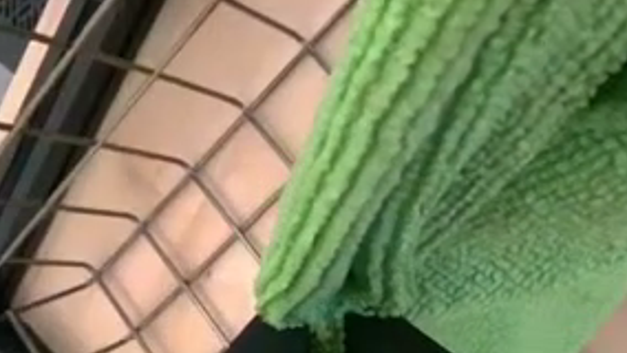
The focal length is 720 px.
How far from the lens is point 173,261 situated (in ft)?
0.786

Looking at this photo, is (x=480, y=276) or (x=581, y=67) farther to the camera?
(x=480, y=276)

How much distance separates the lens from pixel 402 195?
0.294 ft

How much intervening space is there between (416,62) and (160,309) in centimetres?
18.6

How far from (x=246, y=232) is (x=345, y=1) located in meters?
0.077

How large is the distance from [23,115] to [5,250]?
2.17 inches

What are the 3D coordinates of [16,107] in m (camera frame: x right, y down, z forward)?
(-0.105, -0.025, 0.245)

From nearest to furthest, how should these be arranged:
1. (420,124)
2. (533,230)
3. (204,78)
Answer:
(420,124)
(533,230)
(204,78)

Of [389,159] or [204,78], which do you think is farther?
[204,78]

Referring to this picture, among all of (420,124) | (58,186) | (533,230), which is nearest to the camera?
(420,124)

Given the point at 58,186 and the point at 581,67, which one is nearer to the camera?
the point at 581,67

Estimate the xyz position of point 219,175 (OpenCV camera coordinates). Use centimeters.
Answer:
(-3.1, 0.0, 23.0)

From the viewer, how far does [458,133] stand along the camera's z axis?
0.084 m

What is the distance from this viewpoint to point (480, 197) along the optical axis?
0.305 ft

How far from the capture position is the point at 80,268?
25.6 cm

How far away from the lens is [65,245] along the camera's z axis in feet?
0.847

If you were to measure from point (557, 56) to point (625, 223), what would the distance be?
0.128 feet

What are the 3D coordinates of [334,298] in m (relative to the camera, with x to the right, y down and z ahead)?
(0.003, 0.016, 0.096)

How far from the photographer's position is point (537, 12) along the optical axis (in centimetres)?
8.0

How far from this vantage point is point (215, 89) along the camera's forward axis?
22.9cm

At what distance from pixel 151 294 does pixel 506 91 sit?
0.187 metres

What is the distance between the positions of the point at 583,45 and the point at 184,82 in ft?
0.500

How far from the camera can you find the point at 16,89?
0.811ft
